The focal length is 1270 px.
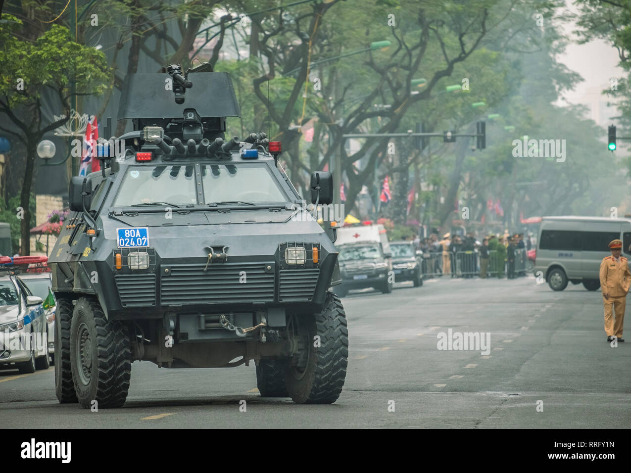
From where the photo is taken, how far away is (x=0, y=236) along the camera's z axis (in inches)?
1123

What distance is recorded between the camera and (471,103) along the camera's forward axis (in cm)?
6052

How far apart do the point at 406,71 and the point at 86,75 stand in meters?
32.1

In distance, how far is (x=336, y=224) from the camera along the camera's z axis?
1237 centimetres

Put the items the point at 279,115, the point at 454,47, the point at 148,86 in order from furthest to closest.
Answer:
the point at 454,47, the point at 279,115, the point at 148,86

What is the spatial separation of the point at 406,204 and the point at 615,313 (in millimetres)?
40876

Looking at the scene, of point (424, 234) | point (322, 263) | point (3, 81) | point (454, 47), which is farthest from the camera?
point (424, 234)

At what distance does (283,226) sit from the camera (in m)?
11.9

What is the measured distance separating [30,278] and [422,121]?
38.8 metres

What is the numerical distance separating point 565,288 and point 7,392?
2939 centimetres

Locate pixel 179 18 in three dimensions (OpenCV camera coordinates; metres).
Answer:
(-3.35, -5.37, 31.24)

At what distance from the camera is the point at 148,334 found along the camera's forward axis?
39.8 feet

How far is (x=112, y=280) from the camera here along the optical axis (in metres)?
11.3

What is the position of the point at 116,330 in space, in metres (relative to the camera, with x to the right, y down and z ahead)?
(-1.84, 0.87, 11.72)

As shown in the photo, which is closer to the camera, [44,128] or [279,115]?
[44,128]

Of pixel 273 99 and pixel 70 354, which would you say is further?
pixel 273 99

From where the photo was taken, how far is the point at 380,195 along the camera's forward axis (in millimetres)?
71619

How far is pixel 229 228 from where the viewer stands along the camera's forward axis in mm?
11806

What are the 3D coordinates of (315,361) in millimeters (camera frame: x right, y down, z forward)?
(-5, 1183, 12000)

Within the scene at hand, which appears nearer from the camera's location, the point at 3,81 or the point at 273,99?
the point at 3,81

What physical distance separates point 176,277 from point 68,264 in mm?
1893

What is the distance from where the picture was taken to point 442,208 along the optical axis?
7236cm

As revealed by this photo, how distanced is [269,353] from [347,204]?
36.7 meters
